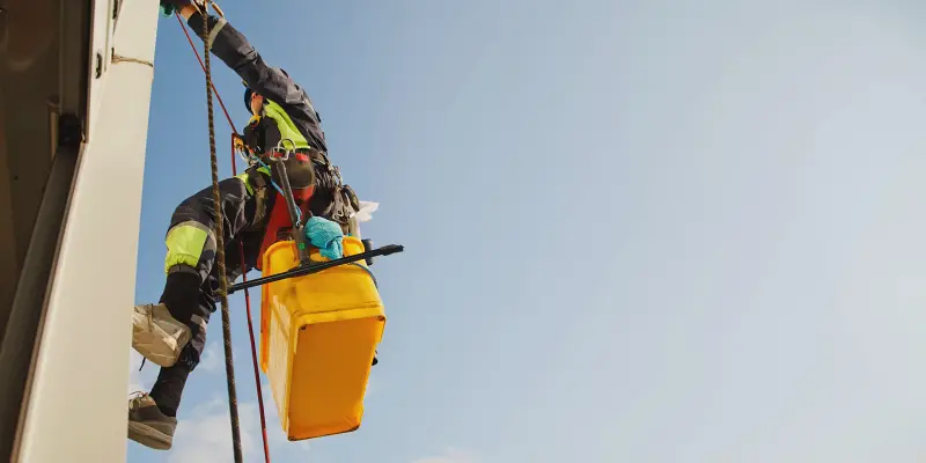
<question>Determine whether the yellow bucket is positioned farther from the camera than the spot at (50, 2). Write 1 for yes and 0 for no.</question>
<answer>1</answer>
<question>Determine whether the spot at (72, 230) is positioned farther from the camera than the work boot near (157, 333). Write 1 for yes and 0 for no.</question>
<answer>0</answer>
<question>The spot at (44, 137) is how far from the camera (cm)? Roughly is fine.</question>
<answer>158</answer>
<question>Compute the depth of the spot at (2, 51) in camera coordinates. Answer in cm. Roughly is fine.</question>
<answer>150</answer>
